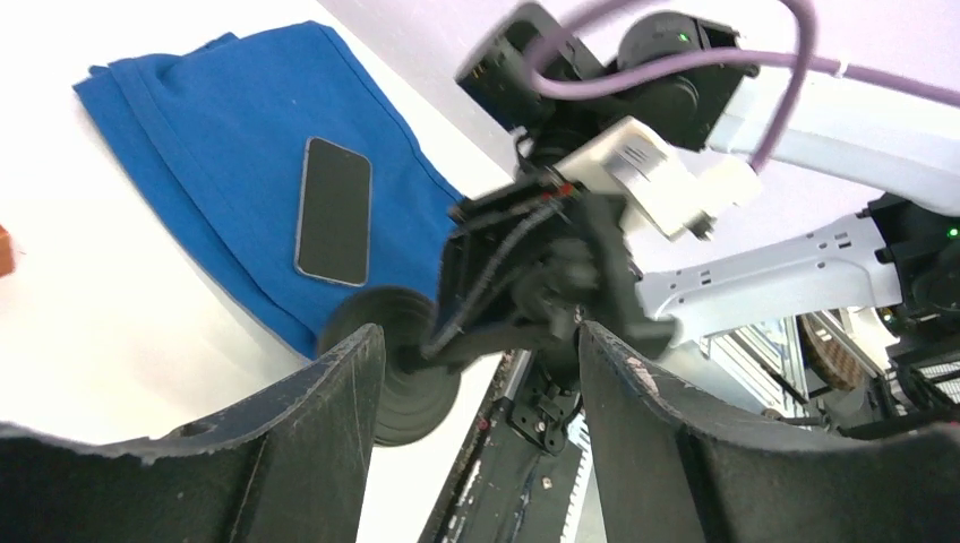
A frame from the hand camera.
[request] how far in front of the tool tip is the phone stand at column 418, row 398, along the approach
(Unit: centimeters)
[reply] 6.4 centimeters
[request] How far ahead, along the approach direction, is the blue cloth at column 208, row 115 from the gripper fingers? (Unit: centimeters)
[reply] 29.1 centimeters
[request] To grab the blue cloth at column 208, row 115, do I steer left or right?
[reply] left
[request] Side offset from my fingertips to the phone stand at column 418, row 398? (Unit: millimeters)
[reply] left 45 millimeters
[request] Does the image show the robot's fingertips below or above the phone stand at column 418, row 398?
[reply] above
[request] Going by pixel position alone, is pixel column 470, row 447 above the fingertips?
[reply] no
